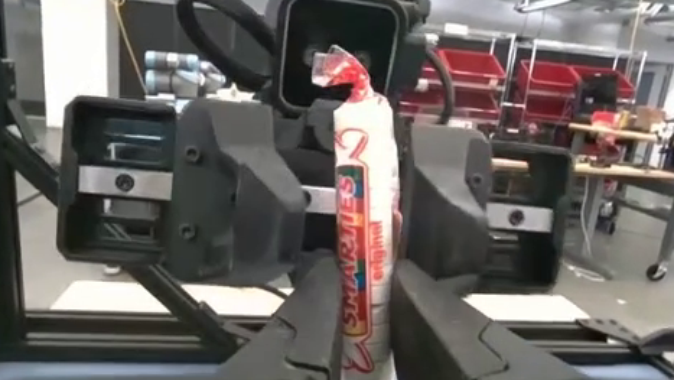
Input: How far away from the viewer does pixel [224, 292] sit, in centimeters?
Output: About 63.3 cm.
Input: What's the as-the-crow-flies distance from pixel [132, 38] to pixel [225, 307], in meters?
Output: I'd say 3.660 m.
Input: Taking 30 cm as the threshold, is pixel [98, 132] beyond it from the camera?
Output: no
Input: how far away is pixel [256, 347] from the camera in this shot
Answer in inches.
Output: It's 2.5 in away.
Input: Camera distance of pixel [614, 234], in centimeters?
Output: Roughly 396.2 cm.
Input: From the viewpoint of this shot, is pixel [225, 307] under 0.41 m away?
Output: no
